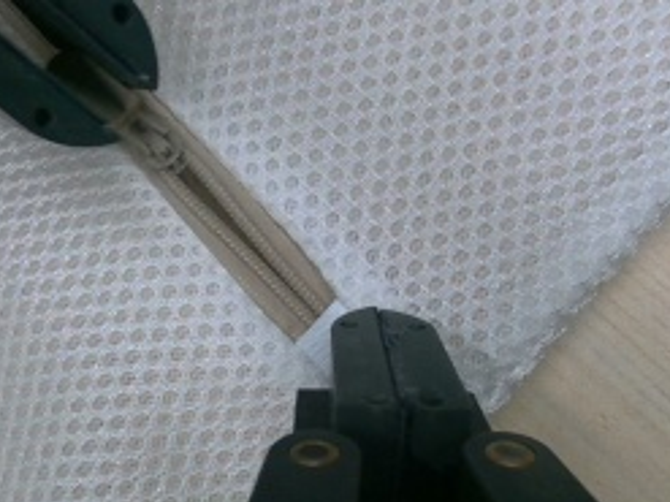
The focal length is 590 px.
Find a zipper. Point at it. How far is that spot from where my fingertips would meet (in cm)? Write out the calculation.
Where the fingertips would meet: pixel (373, 359), depth ~ 11.2 cm
Zipper: pixel (229, 221), depth ~ 11.5 cm
Ahead = object depth - fingertip depth = 11.5 - 11.2 = 0.3 cm
Right of the fingertips ~ -2.8 cm
Down from the fingertips ~ -2.7 cm
Straight-line distance = sqrt(ahead**2 + right**2 + down**2) = sqrt(0.3**2 + (-2.8)**2 + (-2.7)**2) = 3.9 cm
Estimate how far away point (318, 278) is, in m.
0.112
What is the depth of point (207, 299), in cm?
11.5
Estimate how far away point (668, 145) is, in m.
0.105
